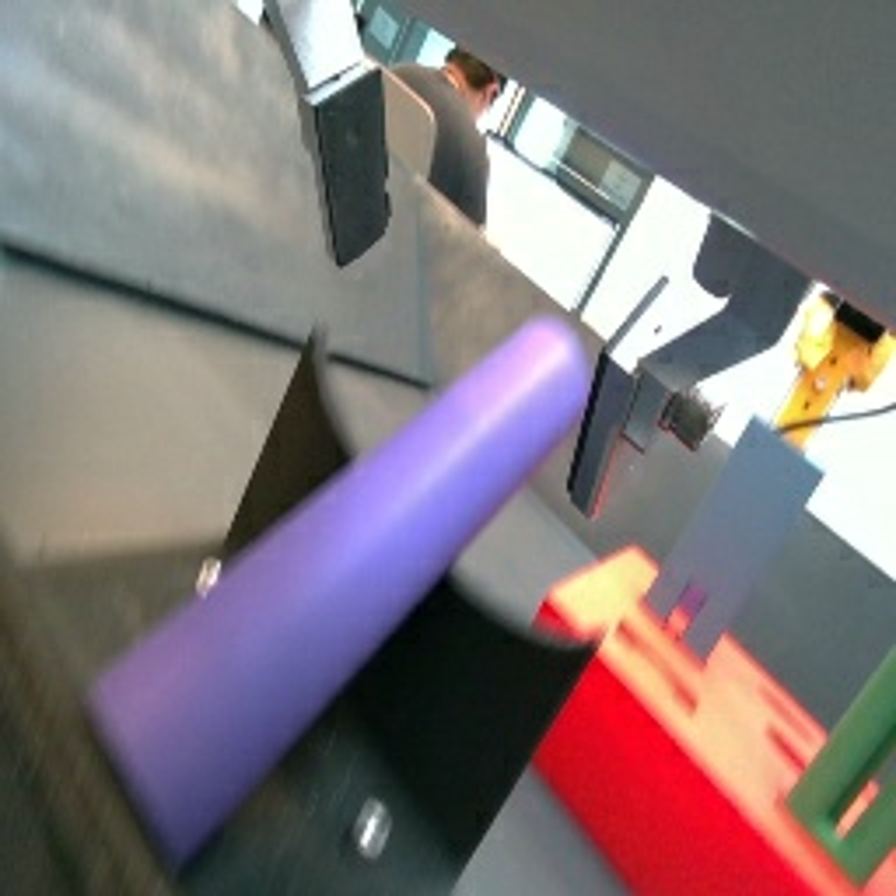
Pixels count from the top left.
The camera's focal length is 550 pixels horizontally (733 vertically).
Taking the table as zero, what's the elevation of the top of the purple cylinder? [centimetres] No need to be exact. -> Approx. 11 cm.
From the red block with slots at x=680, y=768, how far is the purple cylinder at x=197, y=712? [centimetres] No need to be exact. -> Approx. 18 cm.
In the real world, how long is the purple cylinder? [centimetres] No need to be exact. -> Approx. 15 cm.
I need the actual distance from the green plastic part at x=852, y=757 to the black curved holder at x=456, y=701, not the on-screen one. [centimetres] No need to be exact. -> Approx. 16 cm.
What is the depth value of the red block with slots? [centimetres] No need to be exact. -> Approx. 20 cm.
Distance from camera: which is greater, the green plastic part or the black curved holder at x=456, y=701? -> The green plastic part.
